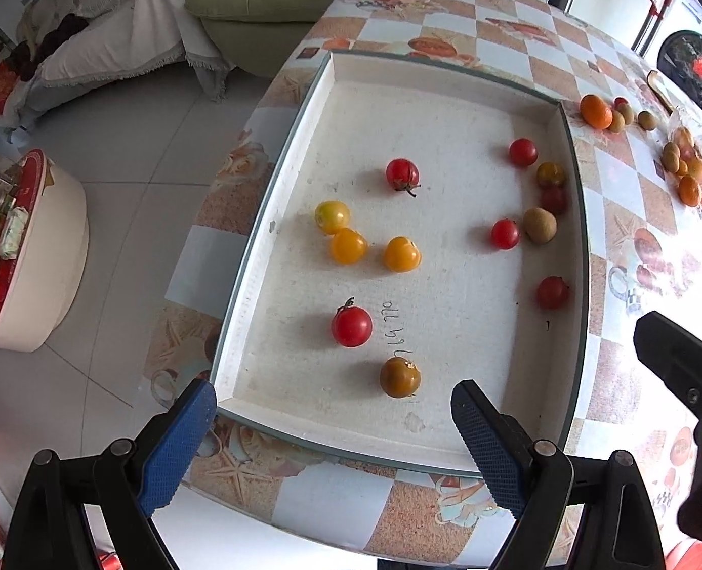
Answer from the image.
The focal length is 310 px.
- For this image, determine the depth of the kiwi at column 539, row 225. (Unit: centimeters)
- 17.9 cm.
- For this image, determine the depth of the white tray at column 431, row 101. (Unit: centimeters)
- 23.4 cm.
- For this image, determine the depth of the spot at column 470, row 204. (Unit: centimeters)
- 20.5 cm.
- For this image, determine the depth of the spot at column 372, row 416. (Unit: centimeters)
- 17.6 cm.
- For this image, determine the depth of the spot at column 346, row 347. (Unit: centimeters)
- 18.6 cm.
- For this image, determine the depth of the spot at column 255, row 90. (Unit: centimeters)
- 100.1 cm.
